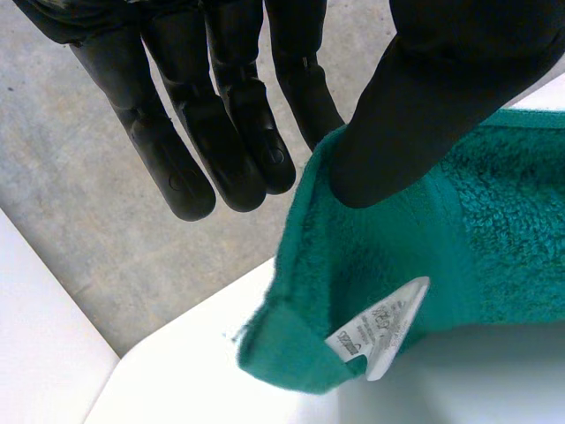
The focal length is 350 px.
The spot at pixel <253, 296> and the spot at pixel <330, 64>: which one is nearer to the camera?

the spot at pixel <253, 296>

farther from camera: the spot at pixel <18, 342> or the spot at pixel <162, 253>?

the spot at pixel <162, 253>

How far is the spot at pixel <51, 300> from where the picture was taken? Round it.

around 54 centimetres

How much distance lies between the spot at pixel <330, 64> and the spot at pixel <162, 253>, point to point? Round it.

around 45 centimetres

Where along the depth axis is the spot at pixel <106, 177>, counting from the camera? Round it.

around 59 centimetres

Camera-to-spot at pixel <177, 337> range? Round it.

around 55 centimetres

